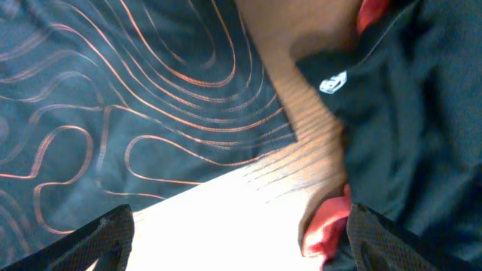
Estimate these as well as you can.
If a spotlight crossed the photo starting at the right edge, would it light the cloth located at (141, 109) before or after lighting the centre? Format: JSON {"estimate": "after"}
Which side edge of the frame is the black garment located at (405, 104) closest to: left or right? Format: JSON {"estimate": "right"}
